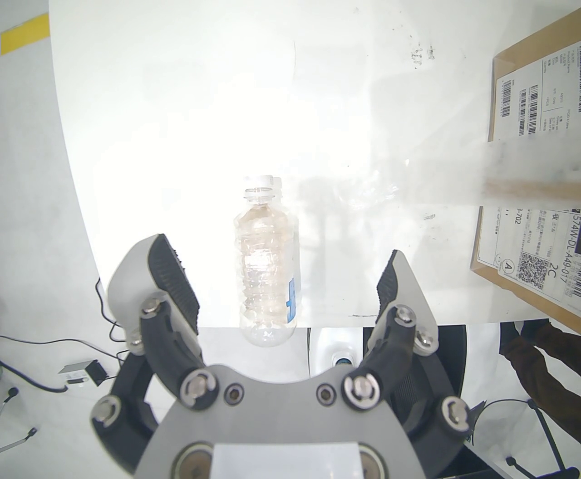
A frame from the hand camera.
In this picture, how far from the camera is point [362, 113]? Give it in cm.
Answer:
Roughly 22.2 cm from the viewpoint.
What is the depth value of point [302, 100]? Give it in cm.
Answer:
Its depth is about 22.3 cm.
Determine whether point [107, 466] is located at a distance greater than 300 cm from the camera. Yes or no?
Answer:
no
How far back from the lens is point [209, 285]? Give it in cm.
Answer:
28.6 cm, roughly.
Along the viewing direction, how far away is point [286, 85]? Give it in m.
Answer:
Maybe 0.220 m.
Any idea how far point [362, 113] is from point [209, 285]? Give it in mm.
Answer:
272 mm or so.
